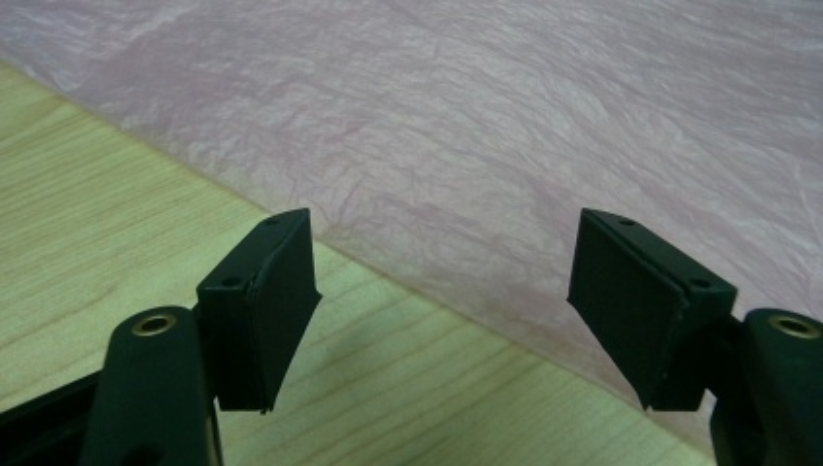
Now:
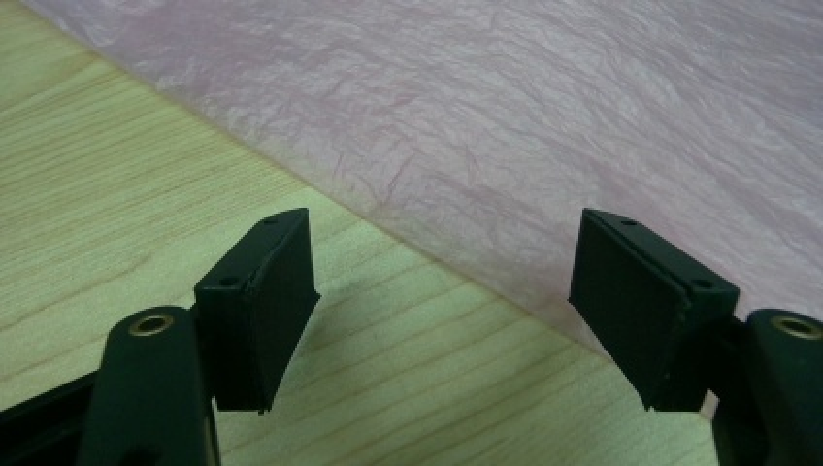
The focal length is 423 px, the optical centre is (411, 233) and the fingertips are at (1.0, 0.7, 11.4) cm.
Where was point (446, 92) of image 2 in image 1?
[394, 118]
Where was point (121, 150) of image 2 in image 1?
[88, 188]
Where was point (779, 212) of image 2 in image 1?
[696, 214]
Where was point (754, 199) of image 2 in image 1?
[674, 203]
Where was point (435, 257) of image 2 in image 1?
[382, 272]
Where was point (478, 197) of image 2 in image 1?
[422, 214]
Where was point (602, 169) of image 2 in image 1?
[537, 183]
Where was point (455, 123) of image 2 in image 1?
[401, 147]
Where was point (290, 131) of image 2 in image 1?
[247, 162]
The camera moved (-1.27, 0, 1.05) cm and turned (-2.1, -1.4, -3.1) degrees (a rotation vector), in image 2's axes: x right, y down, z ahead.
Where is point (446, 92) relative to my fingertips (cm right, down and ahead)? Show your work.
Same point in image 1: (394, 118)
Lens distortion: small
With the camera's turn undone = (394, 118) rotated by (2.1, 1.4, 3.1) degrees = (411, 101)
Shift in x = 411 − 446 = -35 px
Pixels from centre = 411 − 411 = 0 px
Depth = (focal length × move right − pixels from centre × move ahead) / shift = (423 × (-1.27) − 0 × 1.05) / (-35) = (-537.21 − 0) / (-35) = -537.21 / (-35) = 15.3 cm
Right of the camera = (x − centre x) × depth / focal length = (446 − 411) × 15.3 / 423 = 1.3 cm
Down from the camera = (y − centre y) × depth / focal length = (92 − 233) × 15.3 / 423 = -5.1 cm
Offset = (right, down, depth) − fingertips = (1.3, -5.1, 15.3) − (1.0, 0.7, 11.4) = (0.3, -5.8, 3.9) cm
Between the fingers? no
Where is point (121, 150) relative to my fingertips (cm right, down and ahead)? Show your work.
Same point in image 1: (88, 188)
Lens distortion: small
With the camera's turn undone = (88, 188) rotated by (2.1, 1.4, 3.1) degrees = (106, 156)
Shift in x = 106 − 121 = -15 px
Pixels from centre = 106 − 411 = -305 px
Depth = (focal length × move right − pixels from centre × move ahead) / shift = (423 × (-1.27) − (-305) × 1.05) / (-15) = (-537.21 − (-320.25)) / (-15) = -216.96 / (-15) = 14.5 cm
Right of the camera ≈ -10.1 cm
Down from the camera ≈ -2.9 cm
Offset = (right, down, depth) − fingertips = (-10.1, -2.9, 14.5) − (1.0, 0.7, 11.4) = (-11.1, -3.6, 3.1) cm
Between the fingers? no
